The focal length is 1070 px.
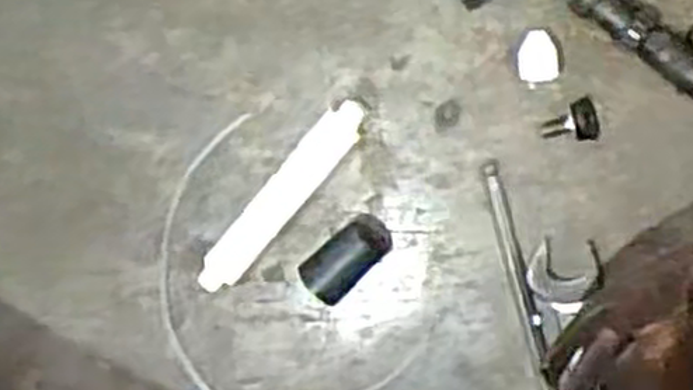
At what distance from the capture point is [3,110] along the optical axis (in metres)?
0.590

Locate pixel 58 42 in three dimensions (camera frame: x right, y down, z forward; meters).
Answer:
(-0.146, -0.078, 0.562)

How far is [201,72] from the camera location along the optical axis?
564 mm

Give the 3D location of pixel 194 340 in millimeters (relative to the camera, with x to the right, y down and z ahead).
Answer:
(-77, 74, 564)

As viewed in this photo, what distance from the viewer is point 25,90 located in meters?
0.582

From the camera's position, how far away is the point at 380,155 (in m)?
0.537

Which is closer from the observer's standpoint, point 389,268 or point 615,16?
point 615,16

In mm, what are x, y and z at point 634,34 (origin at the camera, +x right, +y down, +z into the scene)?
(134, -75, 487)

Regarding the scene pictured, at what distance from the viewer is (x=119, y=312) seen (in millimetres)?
579

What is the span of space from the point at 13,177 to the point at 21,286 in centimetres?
5.9

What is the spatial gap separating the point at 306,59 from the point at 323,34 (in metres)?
0.016

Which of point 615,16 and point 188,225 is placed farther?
point 188,225

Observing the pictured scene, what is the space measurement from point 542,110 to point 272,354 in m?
0.189

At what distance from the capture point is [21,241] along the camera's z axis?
600 mm

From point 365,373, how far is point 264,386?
0.167 feet

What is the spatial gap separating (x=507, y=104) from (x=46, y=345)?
0.272 meters

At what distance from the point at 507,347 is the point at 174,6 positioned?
0.241 meters

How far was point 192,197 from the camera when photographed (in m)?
0.568

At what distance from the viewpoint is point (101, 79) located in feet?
1.843

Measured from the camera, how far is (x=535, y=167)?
1.703 feet

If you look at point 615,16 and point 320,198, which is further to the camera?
point 320,198
